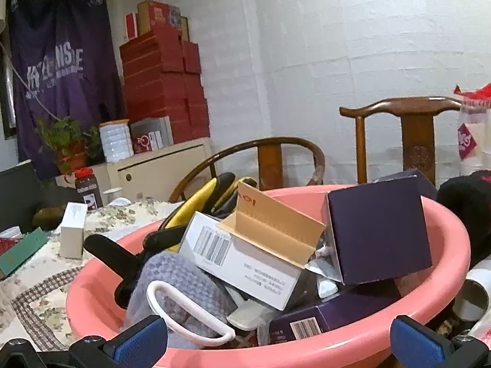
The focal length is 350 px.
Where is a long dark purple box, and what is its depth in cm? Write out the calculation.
Pixel: (376, 230)
Opposite edges: (366, 184), (384, 279)
Span in the image = sqrt((384 - 366)**2 + (279 - 184)**2) = 97 px
True span ~ 5.5 cm
Depth = focal length * true span / span in the image = 350 * 5.5 / 97 = 19.8 cm
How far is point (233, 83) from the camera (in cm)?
163.8
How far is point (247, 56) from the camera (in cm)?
155.4
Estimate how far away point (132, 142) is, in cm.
140.3
